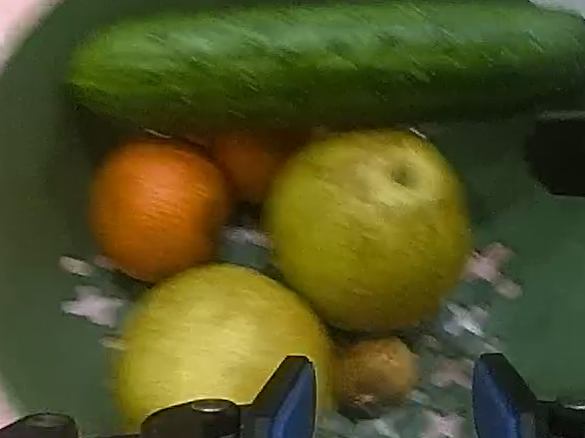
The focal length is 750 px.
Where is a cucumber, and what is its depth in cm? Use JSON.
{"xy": [330, 60], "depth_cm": 20.0}
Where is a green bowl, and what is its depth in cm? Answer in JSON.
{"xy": [8, 167], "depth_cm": 18.5}
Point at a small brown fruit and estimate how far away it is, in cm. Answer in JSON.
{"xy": [379, 368], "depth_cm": 22.4}
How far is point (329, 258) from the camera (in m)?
0.204
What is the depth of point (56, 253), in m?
0.214
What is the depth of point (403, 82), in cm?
20.3
